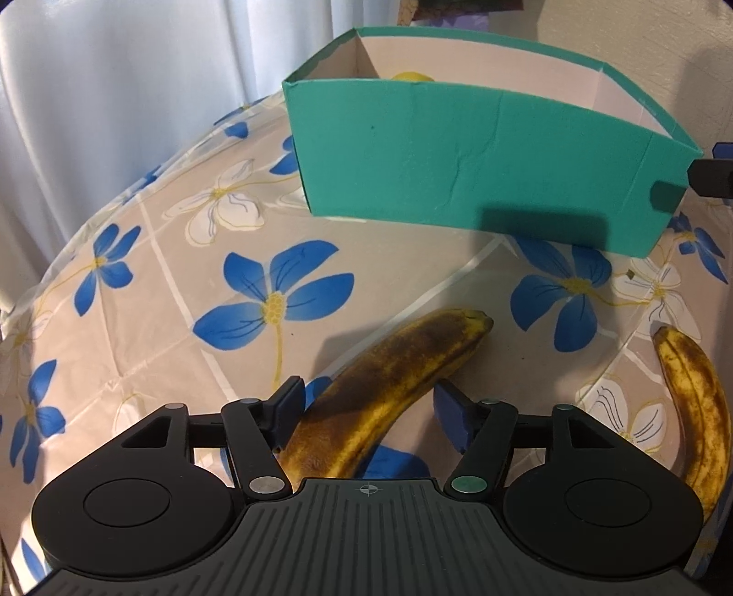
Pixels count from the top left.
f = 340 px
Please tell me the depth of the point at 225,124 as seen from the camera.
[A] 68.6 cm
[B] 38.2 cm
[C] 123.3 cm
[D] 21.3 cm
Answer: B
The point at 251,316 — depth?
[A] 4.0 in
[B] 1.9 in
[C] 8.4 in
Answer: C
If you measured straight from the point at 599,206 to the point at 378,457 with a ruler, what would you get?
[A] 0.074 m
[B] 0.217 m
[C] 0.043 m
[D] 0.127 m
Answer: B
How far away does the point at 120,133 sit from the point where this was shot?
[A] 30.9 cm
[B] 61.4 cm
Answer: A
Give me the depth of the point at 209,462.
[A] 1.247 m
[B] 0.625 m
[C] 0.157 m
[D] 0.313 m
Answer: C
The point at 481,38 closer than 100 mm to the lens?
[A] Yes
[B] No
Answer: B
